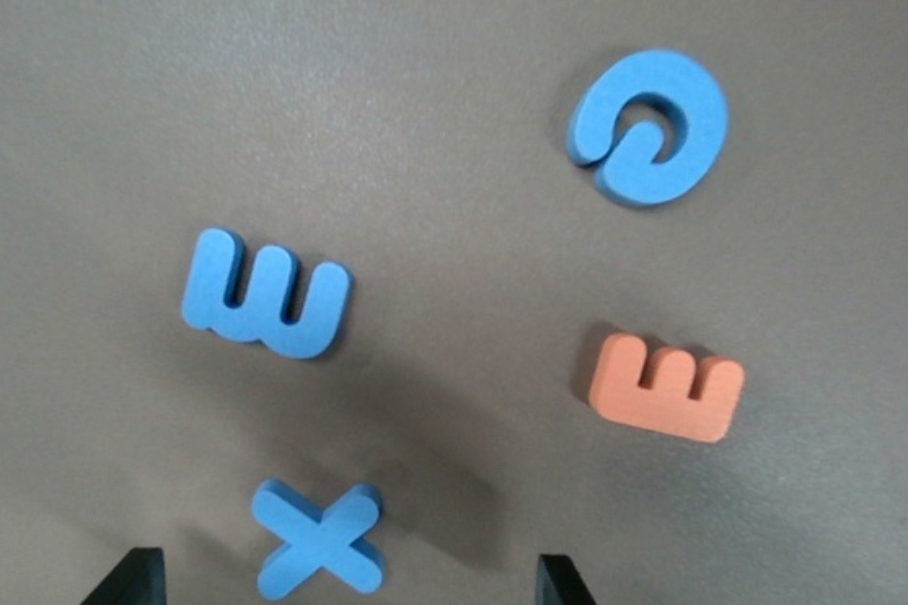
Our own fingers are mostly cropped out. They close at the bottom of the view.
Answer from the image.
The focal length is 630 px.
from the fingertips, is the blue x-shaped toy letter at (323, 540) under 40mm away Yes.
